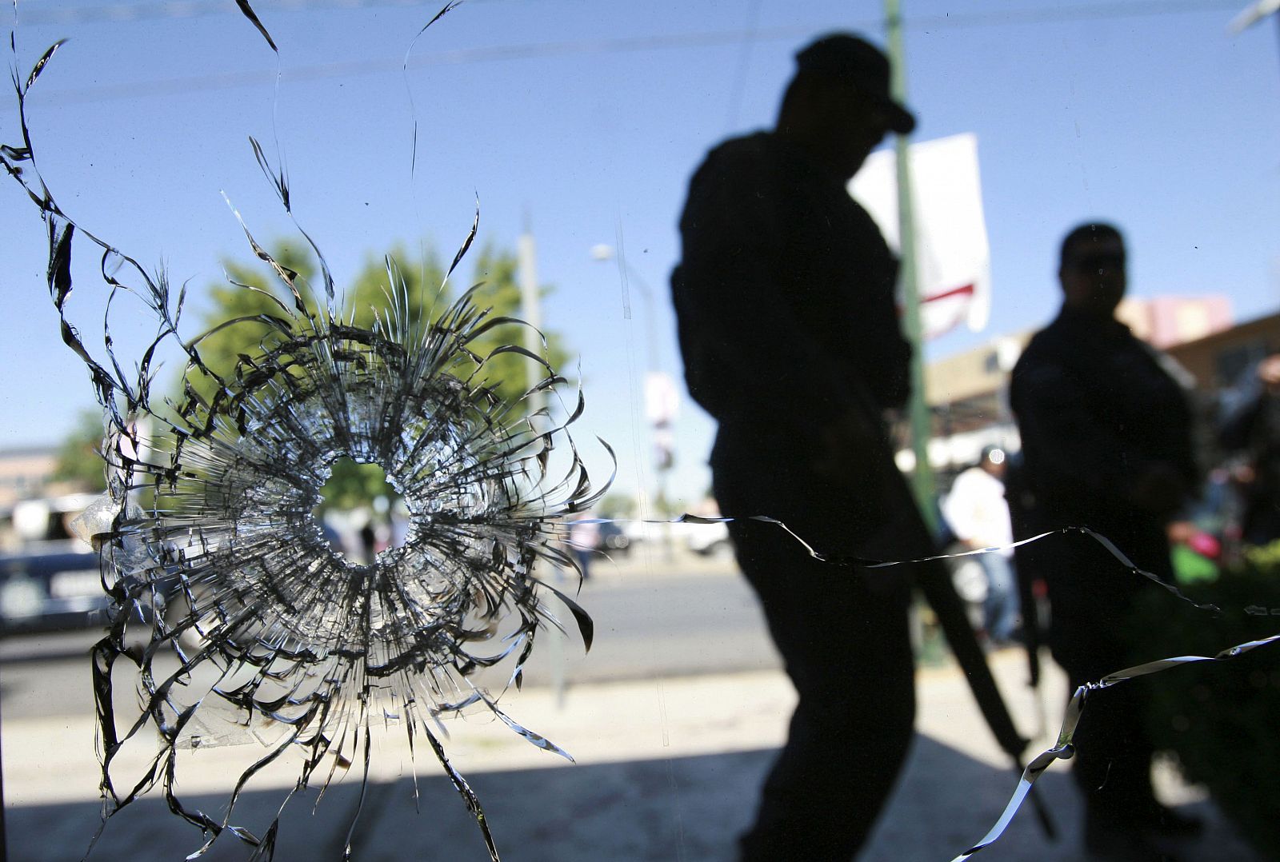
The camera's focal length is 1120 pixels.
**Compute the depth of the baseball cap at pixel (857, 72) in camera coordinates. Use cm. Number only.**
204.8

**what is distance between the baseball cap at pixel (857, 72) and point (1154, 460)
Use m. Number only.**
0.931

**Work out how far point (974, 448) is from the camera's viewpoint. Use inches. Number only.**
82.2

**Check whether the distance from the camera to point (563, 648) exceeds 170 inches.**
No

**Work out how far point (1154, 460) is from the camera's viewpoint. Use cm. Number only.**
214.1

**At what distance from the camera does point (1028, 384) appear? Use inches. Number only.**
82.7

